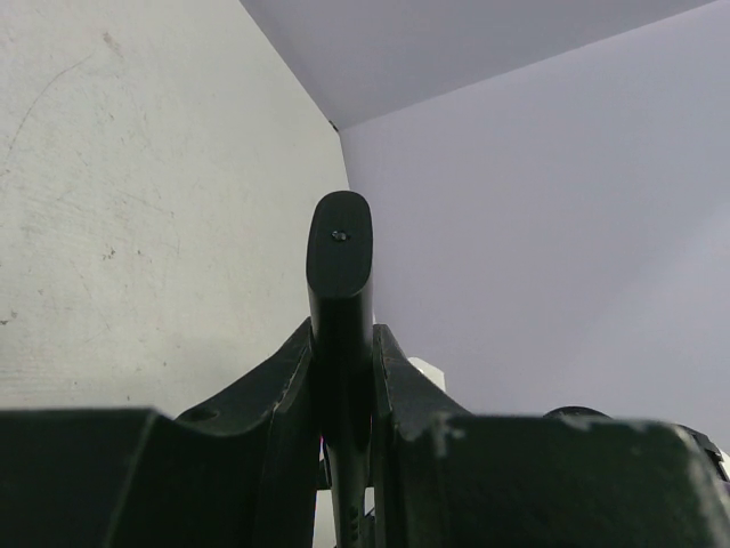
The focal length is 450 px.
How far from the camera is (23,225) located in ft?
0.770

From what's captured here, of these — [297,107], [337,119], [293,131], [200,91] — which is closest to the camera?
[200,91]

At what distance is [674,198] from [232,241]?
77.8 cm

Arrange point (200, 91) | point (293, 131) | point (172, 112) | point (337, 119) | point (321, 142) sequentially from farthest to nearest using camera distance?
point (337, 119)
point (321, 142)
point (293, 131)
point (200, 91)
point (172, 112)

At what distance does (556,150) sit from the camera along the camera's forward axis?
34.19 inches

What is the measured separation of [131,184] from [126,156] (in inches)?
0.84

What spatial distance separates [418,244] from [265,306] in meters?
0.507

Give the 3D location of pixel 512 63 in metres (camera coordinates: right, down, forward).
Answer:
(0.305, -0.438, 0.905)

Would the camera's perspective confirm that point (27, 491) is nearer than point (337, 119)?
Yes

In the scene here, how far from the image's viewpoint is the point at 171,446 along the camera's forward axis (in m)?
0.038

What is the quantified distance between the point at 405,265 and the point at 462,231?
0.434 feet

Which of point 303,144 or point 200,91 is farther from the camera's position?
point 303,144

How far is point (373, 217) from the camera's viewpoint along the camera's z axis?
0.957 metres

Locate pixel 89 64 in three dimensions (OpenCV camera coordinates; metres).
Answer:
(-0.192, -0.151, 0.311)

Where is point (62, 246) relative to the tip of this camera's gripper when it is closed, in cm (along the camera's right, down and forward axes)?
(-16.7, -3.6, 10.5)

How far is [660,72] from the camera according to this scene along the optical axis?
835 mm

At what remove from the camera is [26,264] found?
232mm

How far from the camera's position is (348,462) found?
130 mm

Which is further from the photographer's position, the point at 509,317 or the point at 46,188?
the point at 509,317

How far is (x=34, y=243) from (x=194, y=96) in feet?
0.840

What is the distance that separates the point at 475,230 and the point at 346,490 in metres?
0.798

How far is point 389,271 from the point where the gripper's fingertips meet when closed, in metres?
0.776

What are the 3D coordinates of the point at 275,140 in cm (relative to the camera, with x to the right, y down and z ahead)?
(-12.0, -19.0, 61.7)

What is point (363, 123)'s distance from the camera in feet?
3.311

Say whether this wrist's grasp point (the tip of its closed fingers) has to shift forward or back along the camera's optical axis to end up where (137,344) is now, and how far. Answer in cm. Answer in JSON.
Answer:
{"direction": "forward", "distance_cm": 14.1}

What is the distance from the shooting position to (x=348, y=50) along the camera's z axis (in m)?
0.793

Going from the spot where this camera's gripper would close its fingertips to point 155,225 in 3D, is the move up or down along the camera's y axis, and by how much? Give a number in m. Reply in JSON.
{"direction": "up", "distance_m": 0.058}
